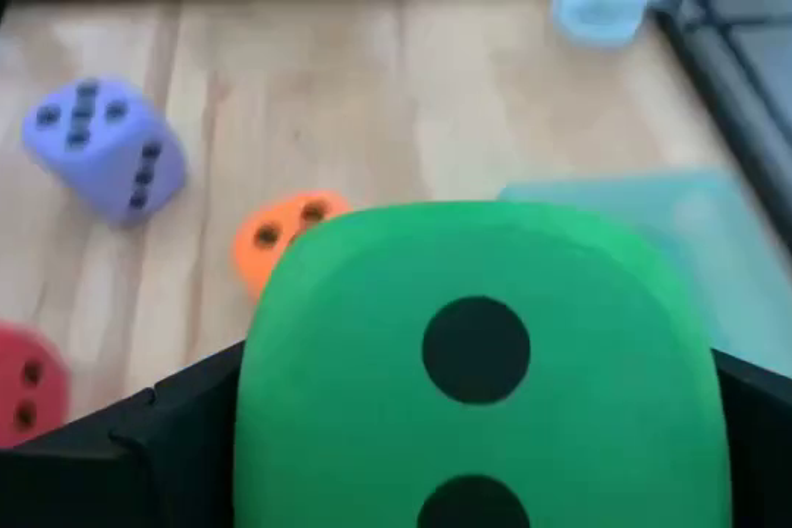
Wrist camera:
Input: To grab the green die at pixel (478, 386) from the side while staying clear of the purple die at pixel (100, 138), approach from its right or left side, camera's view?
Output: right
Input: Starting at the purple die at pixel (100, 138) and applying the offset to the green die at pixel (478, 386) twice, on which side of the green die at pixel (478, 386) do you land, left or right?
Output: right
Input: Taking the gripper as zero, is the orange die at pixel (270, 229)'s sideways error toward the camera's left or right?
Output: left
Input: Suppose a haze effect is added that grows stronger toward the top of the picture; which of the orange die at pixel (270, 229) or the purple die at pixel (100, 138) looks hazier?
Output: the purple die
